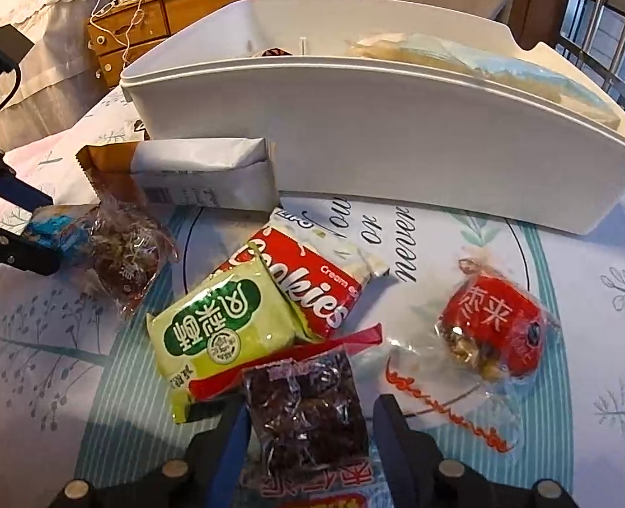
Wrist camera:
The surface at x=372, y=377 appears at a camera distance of 13.7 centimetres.
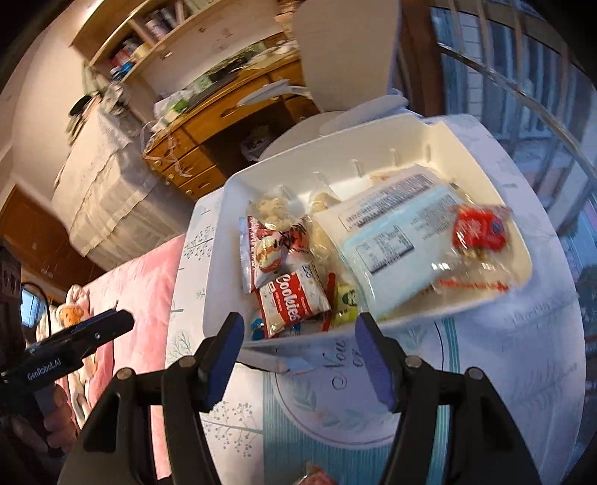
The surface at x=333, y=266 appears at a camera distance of 25.1 centimetres.
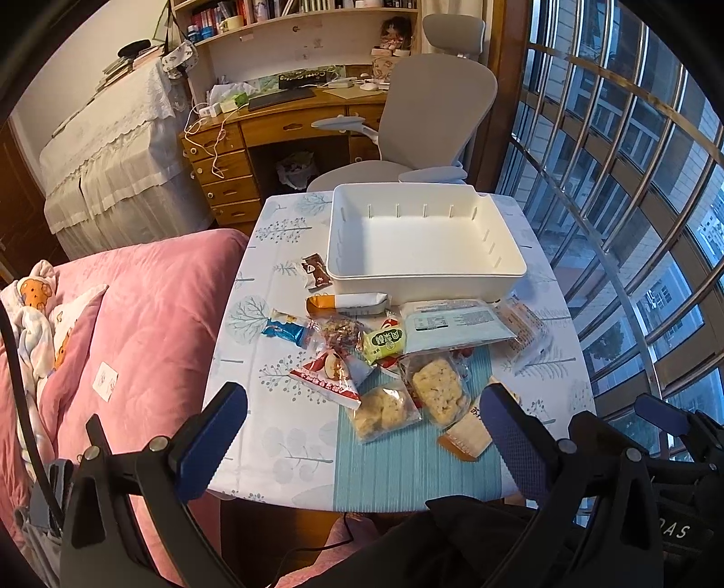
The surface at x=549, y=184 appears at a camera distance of 63.7 centimetres.
